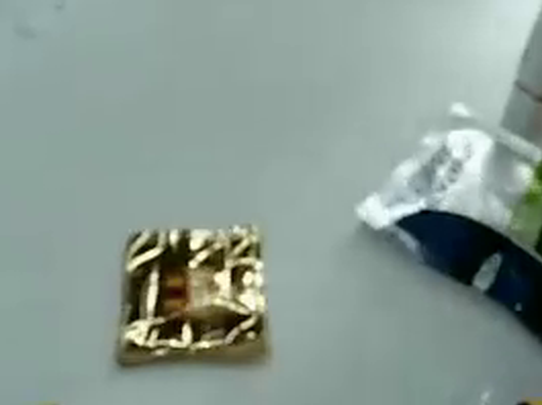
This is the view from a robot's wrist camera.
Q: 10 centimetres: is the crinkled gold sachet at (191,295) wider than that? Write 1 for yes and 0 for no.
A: 0
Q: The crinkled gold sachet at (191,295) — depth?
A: The crinkled gold sachet at (191,295) sits about 177 millimetres away.
